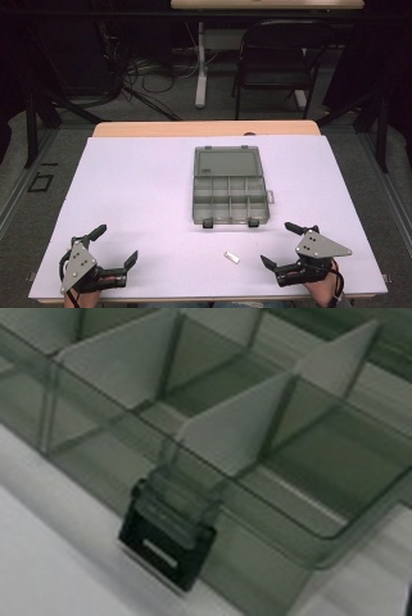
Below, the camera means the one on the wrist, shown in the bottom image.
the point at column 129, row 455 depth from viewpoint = 19.9 centimeters.
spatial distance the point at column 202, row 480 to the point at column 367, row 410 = 14.5 centimeters.
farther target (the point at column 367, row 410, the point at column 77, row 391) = The point at column 367, row 410.
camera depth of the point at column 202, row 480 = 18.3 centimeters.
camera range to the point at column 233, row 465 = 23.9 centimeters.
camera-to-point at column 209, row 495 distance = 18.3 centimeters.
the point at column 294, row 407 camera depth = 24.0 centimeters.
